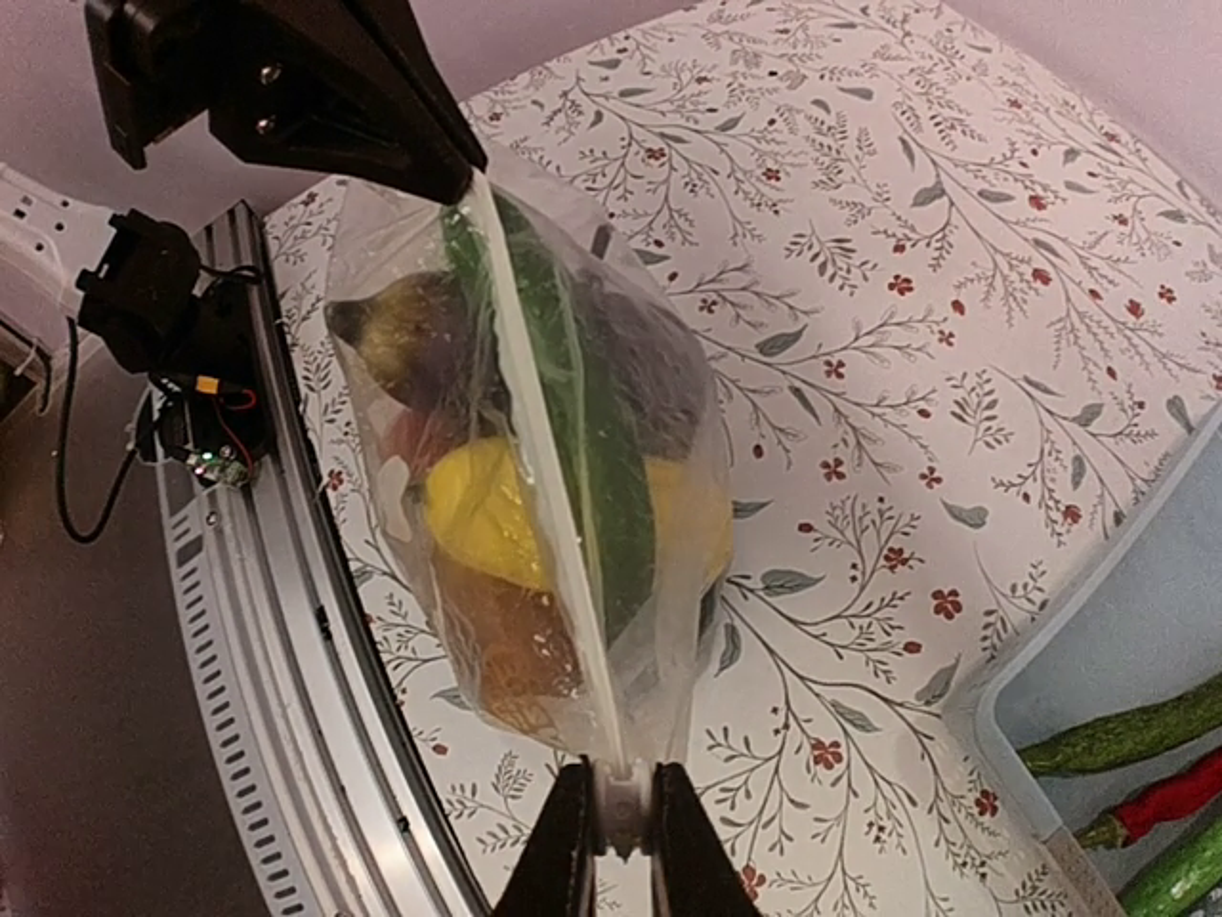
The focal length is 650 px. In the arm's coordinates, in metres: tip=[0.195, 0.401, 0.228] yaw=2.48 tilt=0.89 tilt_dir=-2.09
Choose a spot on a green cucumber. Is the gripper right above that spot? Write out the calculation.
Green cucumber: at (1131, 736)
Where the gripper would land: (622, 788)
Error right in the picture ~ 0.210 m
Error up in the picture ~ -0.023 m, after correcting for the viewing angle (in raw pixels, the point is above the landing spot)
Picture right, in the arm's axes = (cos(yaw), sin(yaw)) = (cos(2.48), sin(2.48)) = (-0.789, 0.614)
Picture up, in the arm's axes = (-sin(yaw), cos(yaw)) = (-0.614, -0.789)
Move = error right * picture right + error up * picture up = 0.210 * (-0.789, 0.614) + (-0.023) * (-0.614, -0.789) = (-0.152, 0.147) m
Goal = tip + move = (0.195, 0.401) + (-0.152, 0.147) = (0.043, 0.548) m
Length of the move = sqrt((-0.152)**2 + 0.147**2) = 0.211 m
Lined up (within 0.02 m)? 0.211 >= 0.02, so no
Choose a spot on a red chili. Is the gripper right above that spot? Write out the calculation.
Red chili: at (1131, 816)
Where the gripper would land: (622, 788)
Error right in the picture ~ 0.213 m
Error up in the picture ~ -0.064 m
Picture right, in the arm's axes = (cos(yaw), sin(yaw)) = (cos(2.48), sin(2.48)) = (-0.789, 0.614)
Picture up, in the arm's axes = (-sin(yaw), cos(yaw)) = (-0.614, -0.789)
Move = error right * picture right + error up * picture up = 0.213 * (-0.789, 0.614) + (-0.064) * (-0.614, -0.789) = (-0.129, 0.181) m
Goal = tip + move = (0.195, 0.401) + (-0.129, 0.181) = (0.066, 0.582) m
Length of the move = sqrt((-0.129)**2 + 0.181**2) = 0.222 m
Lined up (within 0.02 m)? 0.222 >= 0.02, so no
